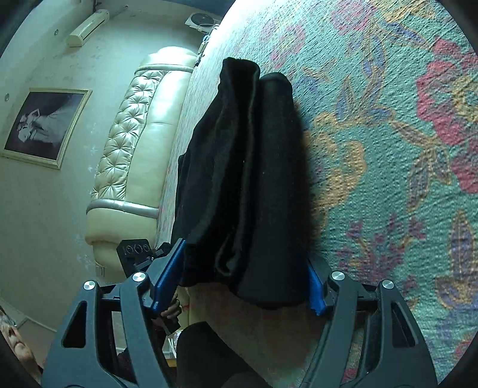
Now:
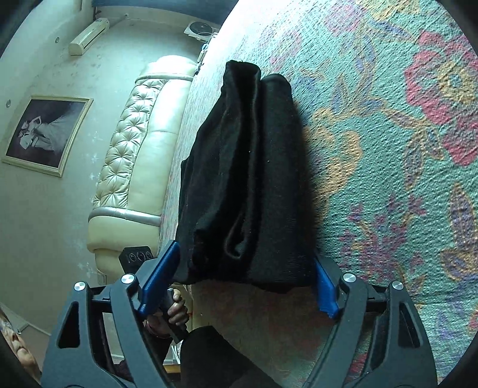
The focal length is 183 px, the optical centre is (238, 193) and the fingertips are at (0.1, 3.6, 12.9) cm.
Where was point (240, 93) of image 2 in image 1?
[237, 95]
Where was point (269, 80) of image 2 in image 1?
[268, 79]
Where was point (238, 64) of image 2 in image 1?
[235, 62]
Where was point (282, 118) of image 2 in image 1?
[281, 122]
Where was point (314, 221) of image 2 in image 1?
[311, 233]
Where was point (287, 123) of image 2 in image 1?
[286, 128]
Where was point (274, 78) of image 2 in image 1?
[273, 78]
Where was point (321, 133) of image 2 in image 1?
[322, 140]
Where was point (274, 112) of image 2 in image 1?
[273, 114]
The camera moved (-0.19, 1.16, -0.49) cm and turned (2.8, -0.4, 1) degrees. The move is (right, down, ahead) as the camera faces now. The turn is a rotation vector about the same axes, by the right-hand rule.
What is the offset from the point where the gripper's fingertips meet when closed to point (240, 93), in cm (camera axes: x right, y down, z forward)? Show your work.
Match in image 1: (237, 95)
Lens distortion: noticeable, but triangulation still works here
Without the rotation = (237, 95) rotated by (-2.8, 0.4, -1) degrees = (237, 106)
Disparity in y = 106 − 93 = 13 px
Pixels from centre = 106 − 193 = -87 px
Depth = (focal length × move down − pixels from centre × move ahead) ÷ disparity = (183 × 1.16 − (-87) × (-0.49)) ÷ 13 = (212.28 − 42.63) ÷ 13 = 169.65 ÷ 13 = 13.1 cm
Right of the camera ≈ 0.2 cm
Down from the camera ≈ -8.0 cm
Offset = (right, down, depth) − fingertips = (0.2, -8.0, 13.1) − (0.1, 3.6, 12.9) = (0.1, -11.6, 0.2) cm
Between the fingers? no
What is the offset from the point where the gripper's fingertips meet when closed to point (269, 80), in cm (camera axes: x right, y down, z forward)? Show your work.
Match in image 1: (268, 79)
Lens distortion: too large to triangulate
Estimated depth ≈ 13.5 cm
Right of the camera ≈ 2.7 cm
Down from the camera ≈ -9.8 cm
Offset = (right, down, depth) − fingertips = (2.7, -9.8, 13.5) − (0.1, 3.6, 12.9) = (2.6, -13.4, 0.6) cm
Between the fingers? no
